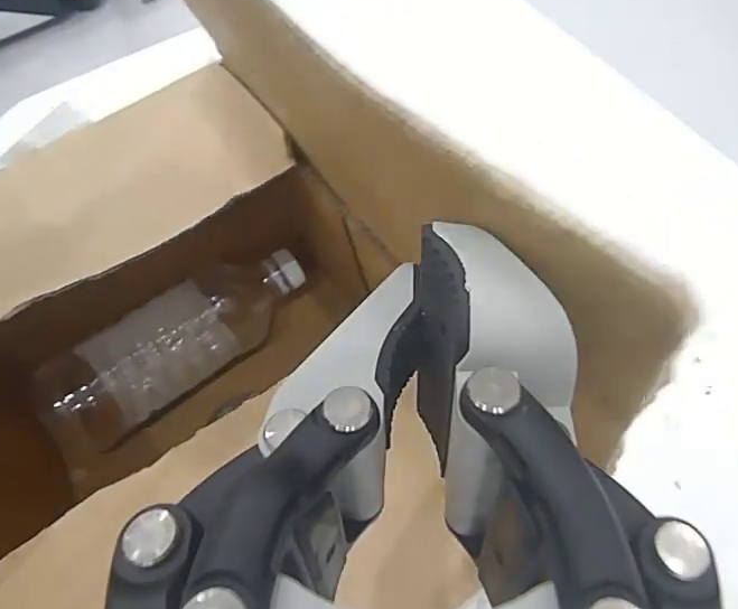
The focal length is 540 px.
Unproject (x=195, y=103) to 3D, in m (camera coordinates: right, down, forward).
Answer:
(-0.097, -0.109, 0.298)

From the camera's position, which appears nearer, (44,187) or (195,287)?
(44,187)

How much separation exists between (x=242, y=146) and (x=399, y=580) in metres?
0.21

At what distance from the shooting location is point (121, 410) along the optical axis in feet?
1.20

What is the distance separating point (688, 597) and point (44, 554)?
233 mm

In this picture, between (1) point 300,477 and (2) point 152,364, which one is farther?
(2) point 152,364

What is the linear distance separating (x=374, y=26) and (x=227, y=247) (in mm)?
360

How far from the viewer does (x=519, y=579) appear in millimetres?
80

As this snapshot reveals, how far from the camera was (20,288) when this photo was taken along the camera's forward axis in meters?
0.25

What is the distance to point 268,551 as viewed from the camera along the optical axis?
71 mm

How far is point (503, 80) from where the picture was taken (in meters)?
0.50

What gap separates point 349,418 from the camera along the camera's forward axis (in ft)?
0.28

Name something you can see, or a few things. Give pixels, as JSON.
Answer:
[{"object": "clear plastic bottle", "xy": [168, 357]}]

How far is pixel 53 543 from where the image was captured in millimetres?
221

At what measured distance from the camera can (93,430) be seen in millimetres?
366

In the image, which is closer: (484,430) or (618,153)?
(484,430)

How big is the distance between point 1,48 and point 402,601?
2.34 metres

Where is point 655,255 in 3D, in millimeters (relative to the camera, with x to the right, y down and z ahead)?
(208, -34, 375)
